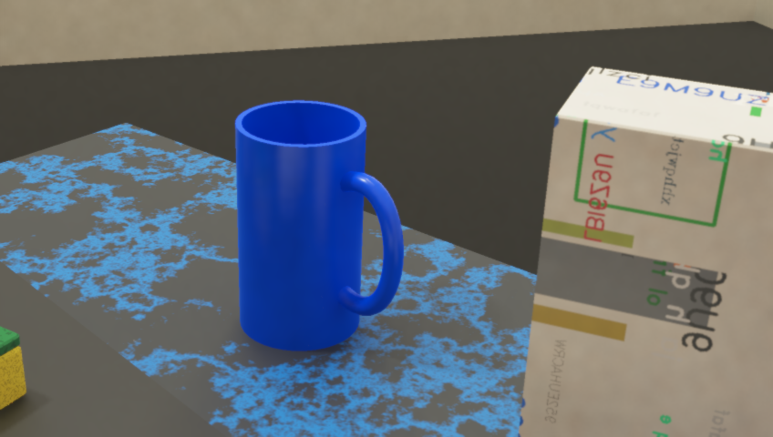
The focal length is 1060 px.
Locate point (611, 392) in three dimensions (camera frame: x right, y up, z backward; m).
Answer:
(0.080, -0.062, -0.375)

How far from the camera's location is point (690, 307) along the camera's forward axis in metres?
0.351

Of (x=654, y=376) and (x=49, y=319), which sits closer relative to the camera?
(x=654, y=376)

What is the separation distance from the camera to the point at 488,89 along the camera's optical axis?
11.284 ft

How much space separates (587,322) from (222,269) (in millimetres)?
309

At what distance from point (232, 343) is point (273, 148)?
0.377 feet

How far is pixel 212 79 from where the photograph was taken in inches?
134.58

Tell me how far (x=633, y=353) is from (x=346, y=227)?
0.203 meters

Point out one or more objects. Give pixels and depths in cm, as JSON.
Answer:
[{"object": "mug", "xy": [307, 225], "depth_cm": 52.1}]

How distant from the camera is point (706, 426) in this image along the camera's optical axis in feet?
1.202

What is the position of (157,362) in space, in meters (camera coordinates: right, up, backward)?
(-0.116, -0.073, -0.537)

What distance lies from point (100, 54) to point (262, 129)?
316.6 centimetres

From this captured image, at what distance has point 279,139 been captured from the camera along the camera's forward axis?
0.564m

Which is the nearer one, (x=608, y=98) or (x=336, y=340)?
(x=608, y=98)

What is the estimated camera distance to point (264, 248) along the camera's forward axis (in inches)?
20.89

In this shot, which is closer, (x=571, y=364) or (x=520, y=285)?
(x=571, y=364)

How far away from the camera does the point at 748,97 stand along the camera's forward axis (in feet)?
1.197

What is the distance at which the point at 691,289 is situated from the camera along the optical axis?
34.8cm
